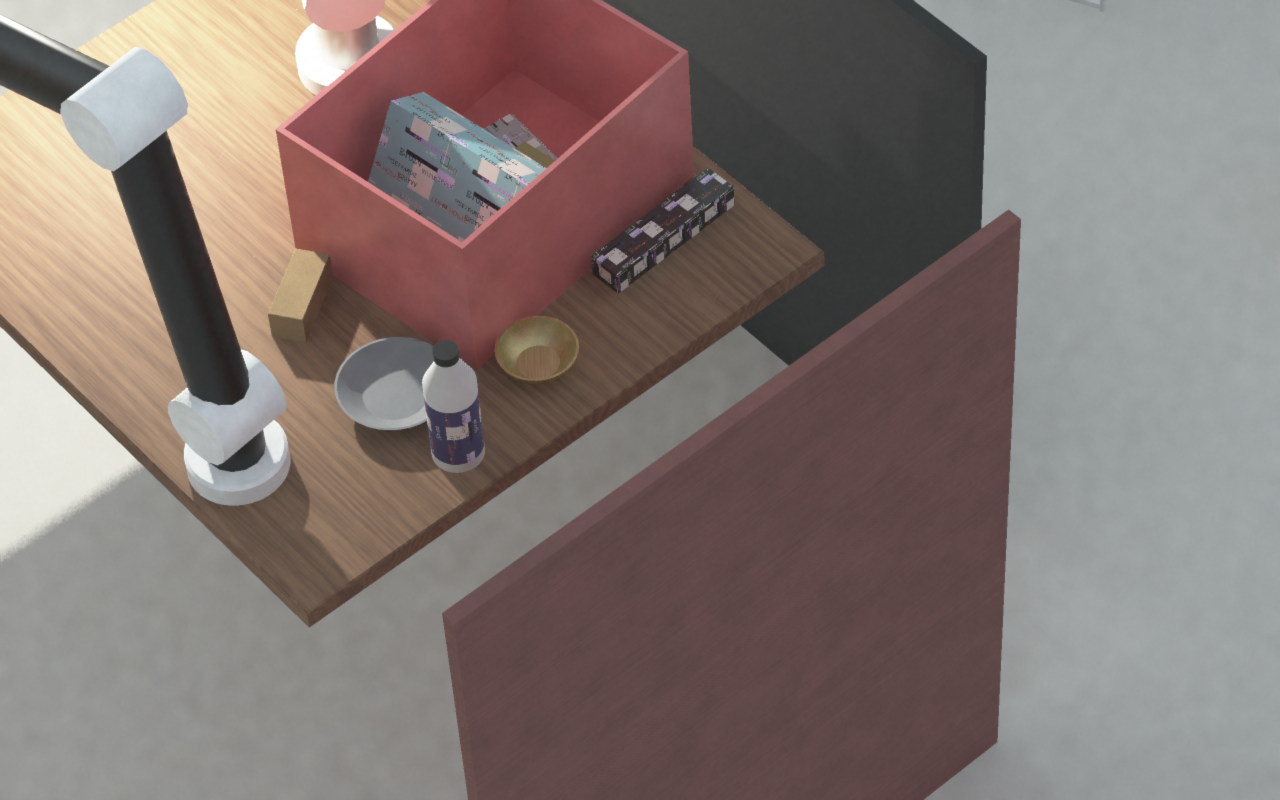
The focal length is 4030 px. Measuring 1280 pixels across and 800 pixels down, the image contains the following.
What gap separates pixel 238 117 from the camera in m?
5.073

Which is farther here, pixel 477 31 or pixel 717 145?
pixel 717 145

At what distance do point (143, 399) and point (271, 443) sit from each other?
19.4cm

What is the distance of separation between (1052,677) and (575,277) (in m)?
0.950

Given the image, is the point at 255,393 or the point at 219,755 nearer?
the point at 255,393

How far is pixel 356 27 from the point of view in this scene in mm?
4991

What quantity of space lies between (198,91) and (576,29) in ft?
1.688

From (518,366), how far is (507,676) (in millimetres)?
582

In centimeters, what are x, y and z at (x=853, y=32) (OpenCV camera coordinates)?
(26.7, -46.0, 504.3)

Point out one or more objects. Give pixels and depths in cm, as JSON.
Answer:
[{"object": "bowl", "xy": [536, 349], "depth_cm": 480.8}, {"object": "box", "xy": [662, 230], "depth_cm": 487.5}]

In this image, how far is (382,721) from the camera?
17.606 ft

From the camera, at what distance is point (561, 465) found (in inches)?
221.46

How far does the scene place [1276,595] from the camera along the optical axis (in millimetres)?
5432

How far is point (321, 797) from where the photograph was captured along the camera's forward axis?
529.5 centimetres

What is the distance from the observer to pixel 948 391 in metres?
4.620

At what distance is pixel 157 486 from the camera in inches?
221.77

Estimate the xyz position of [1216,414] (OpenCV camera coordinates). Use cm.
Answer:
(80.6, 2.0, 563.1)
